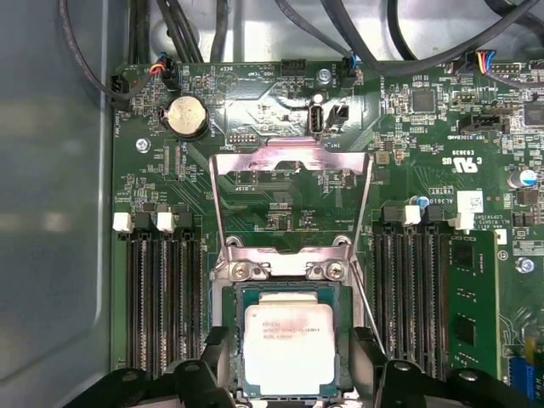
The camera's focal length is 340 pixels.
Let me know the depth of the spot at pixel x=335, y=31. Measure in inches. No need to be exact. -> Estimated at 8 inches.
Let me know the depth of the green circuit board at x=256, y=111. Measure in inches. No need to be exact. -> Estimated at 7 inches.
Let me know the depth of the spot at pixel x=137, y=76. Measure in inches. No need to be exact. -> Estimated at 7 inches.
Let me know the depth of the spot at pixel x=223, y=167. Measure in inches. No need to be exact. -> Estimated at 7 inches.
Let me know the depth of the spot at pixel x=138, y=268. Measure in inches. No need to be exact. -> Estimated at 7 inches.
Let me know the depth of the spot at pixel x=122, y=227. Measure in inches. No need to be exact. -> Estimated at 6 inches.
